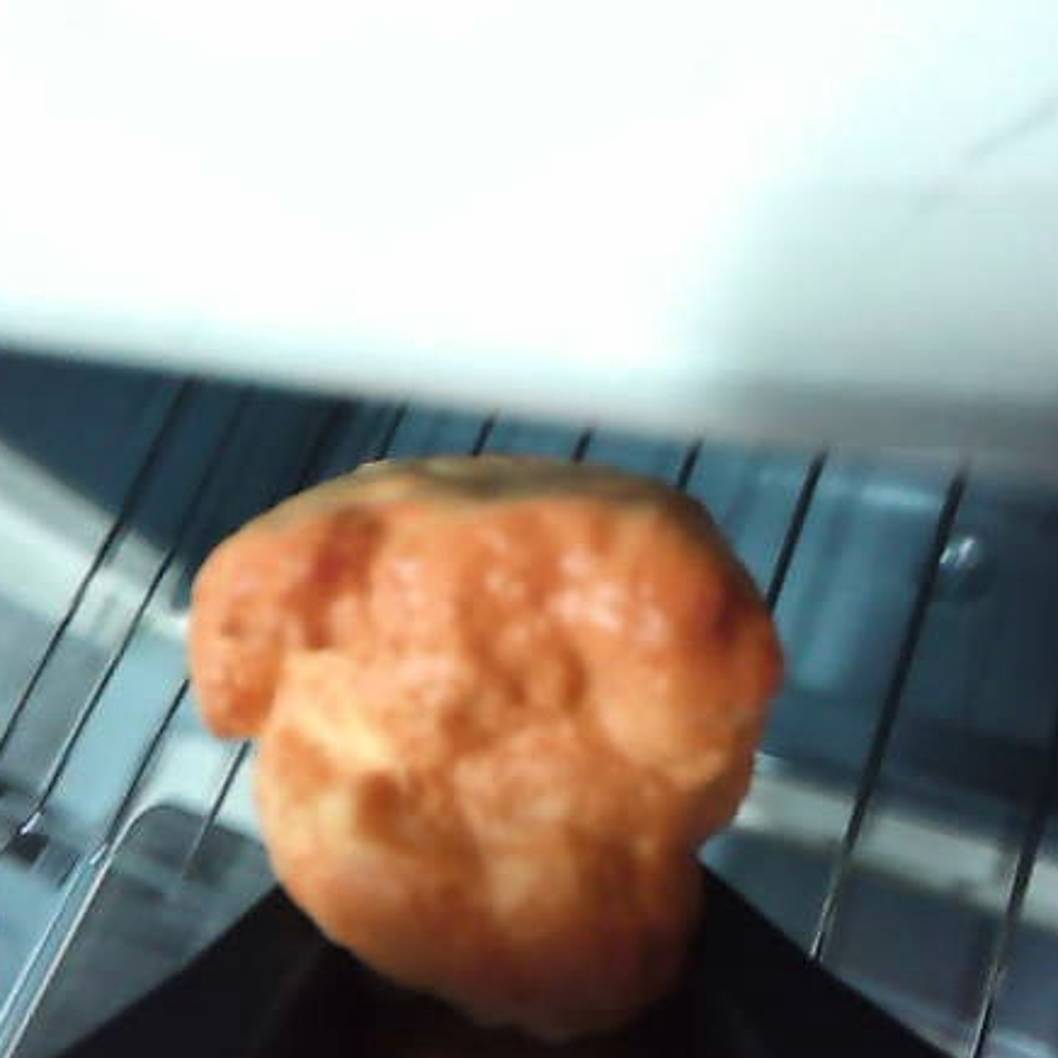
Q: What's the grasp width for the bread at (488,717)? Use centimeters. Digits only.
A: 4.5
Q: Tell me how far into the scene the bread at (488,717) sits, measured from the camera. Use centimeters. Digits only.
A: 7.9
